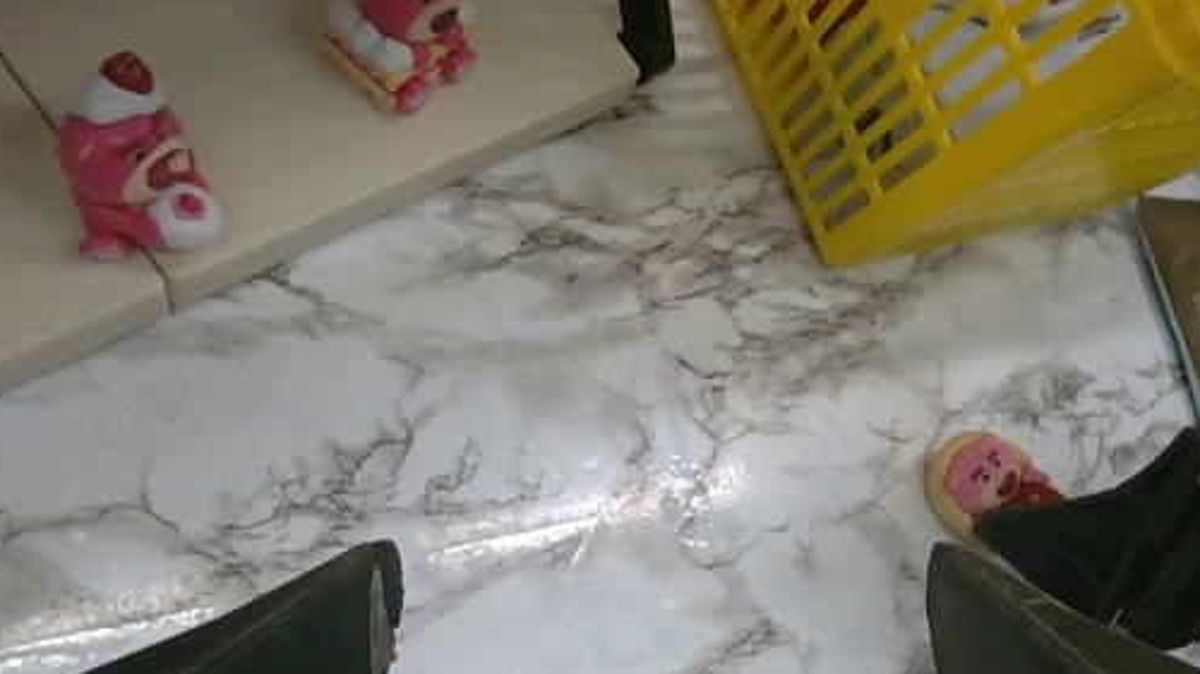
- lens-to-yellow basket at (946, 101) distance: 39.3cm.
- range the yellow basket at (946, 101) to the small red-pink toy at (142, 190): 30.3cm.
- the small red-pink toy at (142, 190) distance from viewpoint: 29.0cm.
